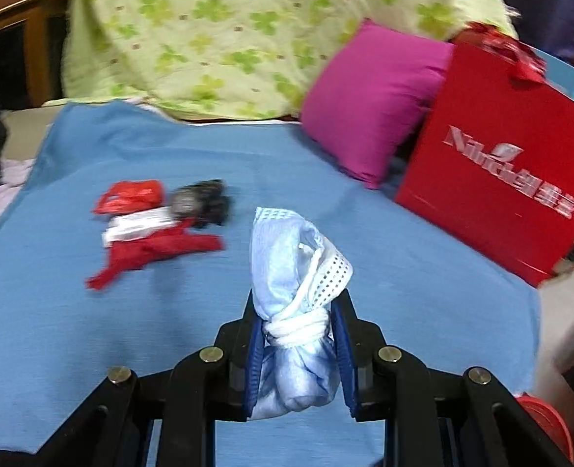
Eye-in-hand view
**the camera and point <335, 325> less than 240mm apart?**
yes

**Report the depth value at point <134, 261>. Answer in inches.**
Point <134, 261> is at a depth of 13.9in.

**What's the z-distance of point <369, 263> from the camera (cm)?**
The camera is separated from point <369, 263> by 41.7cm.

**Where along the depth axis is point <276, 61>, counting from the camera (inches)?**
The estimated depth of point <276, 61> from the camera is 35.6in.

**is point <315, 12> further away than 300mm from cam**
yes

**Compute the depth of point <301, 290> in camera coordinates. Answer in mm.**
In this image, the depth of point <301, 290> is roughly 100mm.

